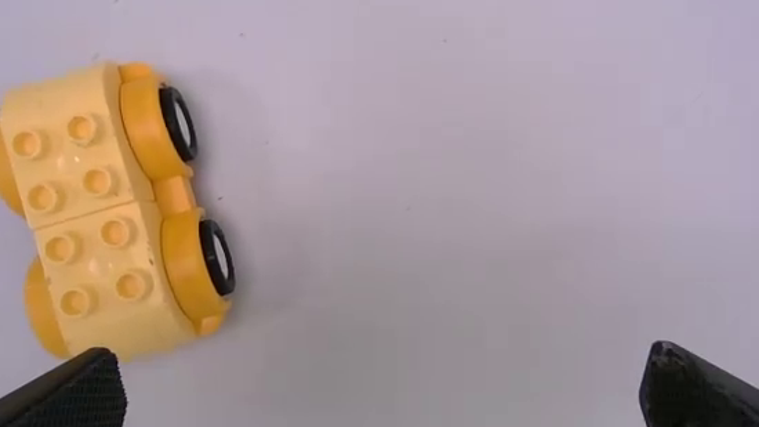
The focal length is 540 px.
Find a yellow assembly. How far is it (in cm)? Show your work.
Location: (89, 149)
Edges: (69, 74), (148, 352)
Span in pixels = sqrt((148 - 69)**2 + (352 - 74)**2) = 289 px
Actual span ~ 8.8 cm
Depth = focal length * actual span / span in pixels = 540 * 8.8 / 289 = 16.4 cm
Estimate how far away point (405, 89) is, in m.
0.21
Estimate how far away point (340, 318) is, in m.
0.20
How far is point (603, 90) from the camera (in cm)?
21.3
